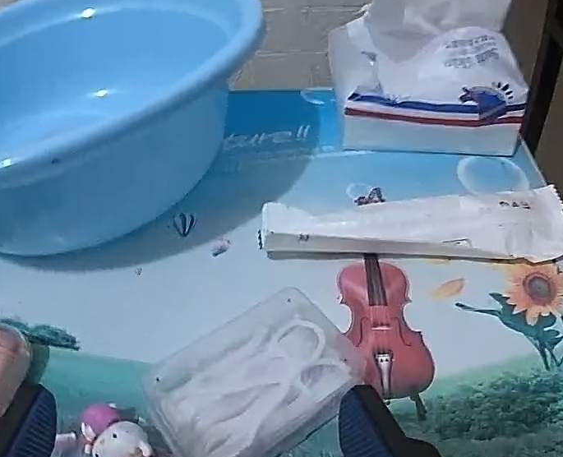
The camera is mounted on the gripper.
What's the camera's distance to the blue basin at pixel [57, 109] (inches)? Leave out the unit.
14.1
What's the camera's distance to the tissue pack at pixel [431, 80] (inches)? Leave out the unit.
11.7
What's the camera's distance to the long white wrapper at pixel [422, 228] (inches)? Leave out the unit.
9.8
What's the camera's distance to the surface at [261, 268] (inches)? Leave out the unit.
10.0
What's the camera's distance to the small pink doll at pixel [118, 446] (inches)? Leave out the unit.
6.5
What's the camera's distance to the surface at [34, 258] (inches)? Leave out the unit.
10.3
